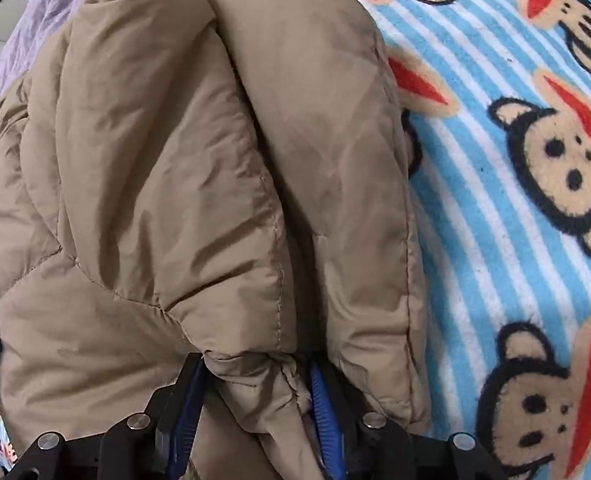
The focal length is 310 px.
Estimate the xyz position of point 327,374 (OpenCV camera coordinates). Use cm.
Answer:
(1.1, 4.4, 9.5)

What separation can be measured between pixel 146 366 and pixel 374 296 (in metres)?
0.10

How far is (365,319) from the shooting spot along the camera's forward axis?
8.7cm

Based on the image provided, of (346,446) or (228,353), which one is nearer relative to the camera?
(346,446)

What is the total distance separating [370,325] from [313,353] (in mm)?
30

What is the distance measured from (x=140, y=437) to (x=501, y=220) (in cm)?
14.1

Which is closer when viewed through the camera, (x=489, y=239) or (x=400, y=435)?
(x=400, y=435)

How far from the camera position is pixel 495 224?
0.10 m

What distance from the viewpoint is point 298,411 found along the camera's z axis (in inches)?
3.66

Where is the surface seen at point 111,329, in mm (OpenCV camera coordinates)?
(-77, 36, 109)

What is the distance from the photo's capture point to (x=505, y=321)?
96 mm

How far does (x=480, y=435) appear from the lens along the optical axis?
0.09 metres

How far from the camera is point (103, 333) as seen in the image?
109mm

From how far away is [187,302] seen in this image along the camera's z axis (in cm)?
9.8

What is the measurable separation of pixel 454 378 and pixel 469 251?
0.05 m

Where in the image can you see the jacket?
(163, 182)

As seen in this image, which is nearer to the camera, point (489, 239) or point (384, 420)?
point (384, 420)

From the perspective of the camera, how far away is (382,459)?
0.192 ft
